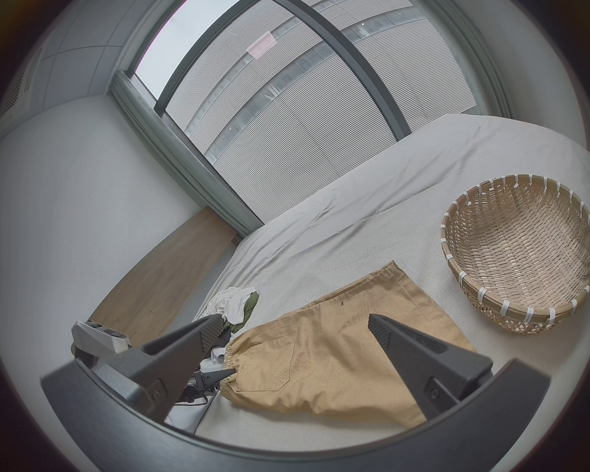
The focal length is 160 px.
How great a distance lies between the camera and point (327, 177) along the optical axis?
3.866ft

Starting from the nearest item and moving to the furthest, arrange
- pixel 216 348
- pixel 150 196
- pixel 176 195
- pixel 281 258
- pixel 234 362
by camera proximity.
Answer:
pixel 234 362 < pixel 216 348 < pixel 281 258 < pixel 150 196 < pixel 176 195

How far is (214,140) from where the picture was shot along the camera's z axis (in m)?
1.178

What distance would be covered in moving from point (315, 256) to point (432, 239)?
33.1cm

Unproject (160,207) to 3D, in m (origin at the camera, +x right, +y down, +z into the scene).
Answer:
(-1.096, -0.233, 1.060)

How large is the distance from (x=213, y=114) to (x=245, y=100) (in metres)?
0.320

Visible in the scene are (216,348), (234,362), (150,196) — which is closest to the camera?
(234,362)

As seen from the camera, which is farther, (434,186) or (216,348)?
(216,348)

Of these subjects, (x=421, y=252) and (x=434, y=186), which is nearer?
(x=421, y=252)

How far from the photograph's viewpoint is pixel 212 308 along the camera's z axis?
23.33 inches

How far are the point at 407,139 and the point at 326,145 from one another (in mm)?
552

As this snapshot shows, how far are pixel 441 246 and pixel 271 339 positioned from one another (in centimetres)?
41.4

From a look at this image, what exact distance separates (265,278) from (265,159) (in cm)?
97.9

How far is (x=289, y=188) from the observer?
129.3 cm

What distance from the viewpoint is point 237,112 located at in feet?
3.348

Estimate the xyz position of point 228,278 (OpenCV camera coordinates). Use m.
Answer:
(-0.399, 0.256, 0.911)

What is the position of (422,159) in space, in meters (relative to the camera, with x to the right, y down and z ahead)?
(0.505, -0.304, 0.485)

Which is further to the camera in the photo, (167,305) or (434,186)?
(167,305)

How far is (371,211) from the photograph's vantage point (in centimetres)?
48.0

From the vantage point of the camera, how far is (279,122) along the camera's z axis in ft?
3.357

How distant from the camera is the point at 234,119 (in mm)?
1054

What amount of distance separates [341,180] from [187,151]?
1263mm

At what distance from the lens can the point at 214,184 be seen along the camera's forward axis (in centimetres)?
123.2
